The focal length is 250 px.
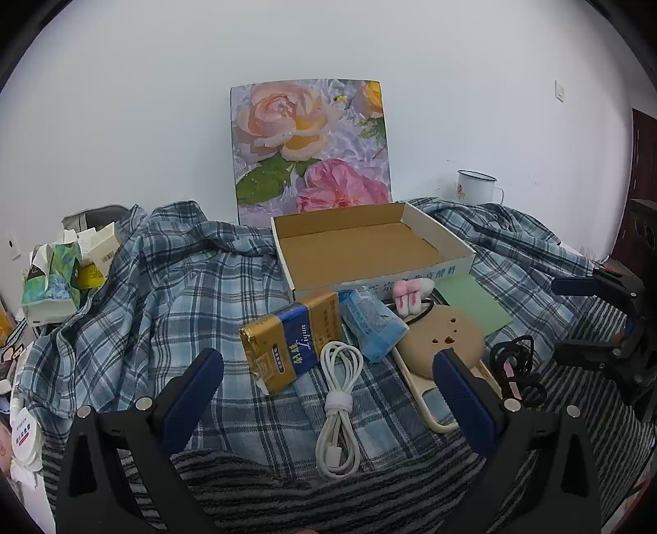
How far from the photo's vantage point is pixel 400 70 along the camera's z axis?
0.423 metres

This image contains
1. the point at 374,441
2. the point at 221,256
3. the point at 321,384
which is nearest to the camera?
the point at 374,441

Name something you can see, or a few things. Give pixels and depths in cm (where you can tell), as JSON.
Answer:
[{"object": "white enamel mug", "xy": [476, 187], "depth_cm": 49.0}, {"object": "coiled white cable", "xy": [338, 406]}, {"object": "pink-and-white plush", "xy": [410, 294], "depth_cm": 23.5}, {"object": "light blue tissue pack", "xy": [371, 324], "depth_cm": 20.7}, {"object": "floral board", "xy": [311, 143], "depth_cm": 41.4}, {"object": "gold-and-blue tissue pack", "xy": [291, 345], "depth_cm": 18.5}]

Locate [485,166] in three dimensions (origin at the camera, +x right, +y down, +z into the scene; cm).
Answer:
(47.7, -33.8, 60.8)

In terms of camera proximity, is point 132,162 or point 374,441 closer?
point 374,441

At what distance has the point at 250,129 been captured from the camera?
386mm

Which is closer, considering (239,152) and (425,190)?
(239,152)

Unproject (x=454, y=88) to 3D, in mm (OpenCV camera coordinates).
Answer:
(333, -498, 465)

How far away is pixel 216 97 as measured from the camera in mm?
370

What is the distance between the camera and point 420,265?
0.332m

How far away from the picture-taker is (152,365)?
196 mm

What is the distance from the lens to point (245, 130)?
38.4cm

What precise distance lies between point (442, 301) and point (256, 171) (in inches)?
14.45

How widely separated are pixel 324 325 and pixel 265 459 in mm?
118

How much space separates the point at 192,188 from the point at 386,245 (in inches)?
16.01

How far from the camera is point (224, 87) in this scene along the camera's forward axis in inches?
14.31

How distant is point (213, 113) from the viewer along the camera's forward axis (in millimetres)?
386
